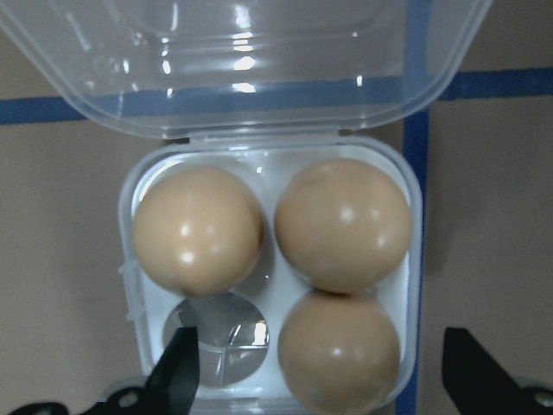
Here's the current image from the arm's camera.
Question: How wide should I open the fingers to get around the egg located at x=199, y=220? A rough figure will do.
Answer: 4 centimetres

